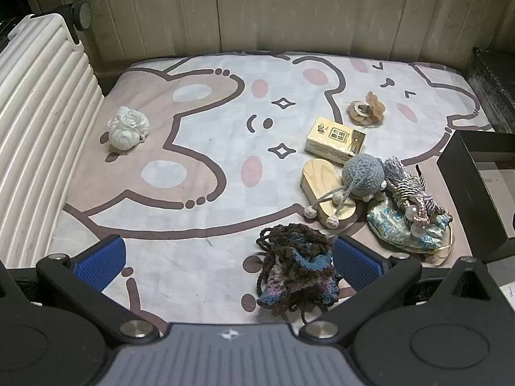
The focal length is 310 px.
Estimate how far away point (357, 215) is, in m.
0.36
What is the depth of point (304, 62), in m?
0.55
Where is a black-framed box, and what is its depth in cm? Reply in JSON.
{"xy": [492, 173], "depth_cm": 37.9}
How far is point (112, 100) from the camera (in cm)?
53.7
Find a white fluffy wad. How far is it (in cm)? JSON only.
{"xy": [130, 128], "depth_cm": 43.4}
